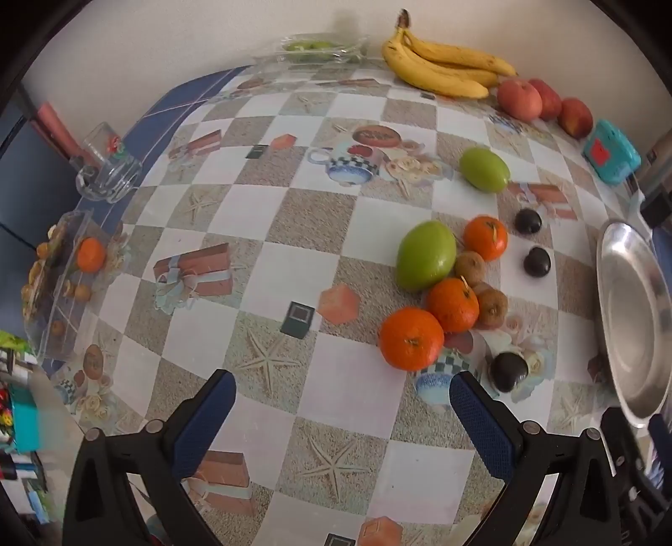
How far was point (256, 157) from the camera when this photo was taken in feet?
0.803

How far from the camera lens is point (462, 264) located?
0.167 meters

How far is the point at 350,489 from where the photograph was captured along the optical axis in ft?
0.463

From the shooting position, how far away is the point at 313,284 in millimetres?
192

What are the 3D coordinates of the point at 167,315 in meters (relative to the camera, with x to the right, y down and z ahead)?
(-0.156, 0.018, 0.195)

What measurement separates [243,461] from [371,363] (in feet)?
0.396

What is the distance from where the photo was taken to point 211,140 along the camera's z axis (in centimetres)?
26.7

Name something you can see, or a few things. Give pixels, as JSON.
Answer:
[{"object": "glass cup", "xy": [107, 168]}]

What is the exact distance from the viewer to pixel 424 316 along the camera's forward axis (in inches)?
5.78

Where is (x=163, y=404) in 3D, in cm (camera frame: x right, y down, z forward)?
(-15.2, 9.3, 16.9)

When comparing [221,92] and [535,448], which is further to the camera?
[221,92]

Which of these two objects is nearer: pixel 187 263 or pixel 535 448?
pixel 535 448

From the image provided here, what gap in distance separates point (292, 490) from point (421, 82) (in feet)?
1.571

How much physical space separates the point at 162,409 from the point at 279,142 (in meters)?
0.297

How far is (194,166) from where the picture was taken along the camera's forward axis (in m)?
0.255

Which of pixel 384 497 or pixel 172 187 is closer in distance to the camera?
pixel 384 497

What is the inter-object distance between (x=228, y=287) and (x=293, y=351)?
0.254 ft

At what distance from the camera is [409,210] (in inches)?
8.14
